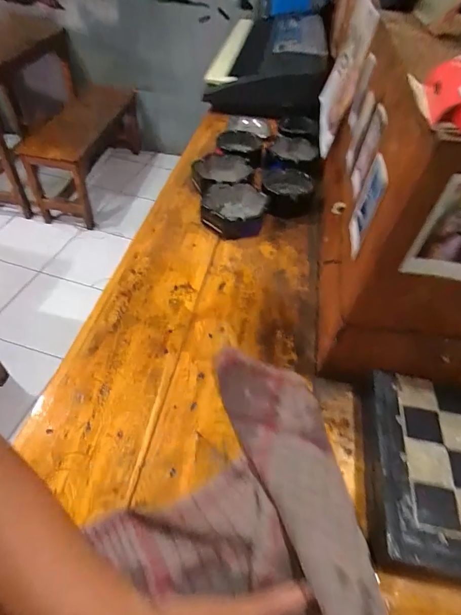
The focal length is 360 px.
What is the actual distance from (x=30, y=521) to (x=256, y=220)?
494 millimetres

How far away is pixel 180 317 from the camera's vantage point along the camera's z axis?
505mm

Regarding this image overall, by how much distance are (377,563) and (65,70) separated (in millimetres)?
2706

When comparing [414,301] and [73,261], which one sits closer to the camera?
[414,301]

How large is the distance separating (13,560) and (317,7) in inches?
66.15

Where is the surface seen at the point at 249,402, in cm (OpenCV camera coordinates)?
(2.2, 11.2, 42.2)

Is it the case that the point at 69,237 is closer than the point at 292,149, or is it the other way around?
the point at 292,149

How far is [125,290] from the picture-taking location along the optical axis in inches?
20.90

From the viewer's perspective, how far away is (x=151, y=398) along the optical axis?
42.1 centimetres

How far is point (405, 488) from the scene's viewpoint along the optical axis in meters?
0.334

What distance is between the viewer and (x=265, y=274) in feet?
1.874

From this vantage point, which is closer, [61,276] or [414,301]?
[414,301]

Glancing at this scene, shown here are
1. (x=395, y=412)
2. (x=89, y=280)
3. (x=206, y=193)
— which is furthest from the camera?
(x=89, y=280)

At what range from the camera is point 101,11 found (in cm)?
218.1

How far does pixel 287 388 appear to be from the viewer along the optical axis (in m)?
0.426

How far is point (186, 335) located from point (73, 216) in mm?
1873

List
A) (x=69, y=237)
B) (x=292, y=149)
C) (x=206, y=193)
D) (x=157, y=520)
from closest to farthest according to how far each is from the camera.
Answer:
(x=157, y=520)
(x=206, y=193)
(x=292, y=149)
(x=69, y=237)

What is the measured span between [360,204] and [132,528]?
0.389 m

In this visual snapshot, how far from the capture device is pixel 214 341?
18.96 inches

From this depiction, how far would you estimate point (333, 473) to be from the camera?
1.188 feet

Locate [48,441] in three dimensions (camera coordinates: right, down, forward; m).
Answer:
(-0.194, 0.143, 0.384)

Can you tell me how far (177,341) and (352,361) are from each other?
21.9 cm

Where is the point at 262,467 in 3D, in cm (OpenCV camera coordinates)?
(3.2, 15.9, 36.0)
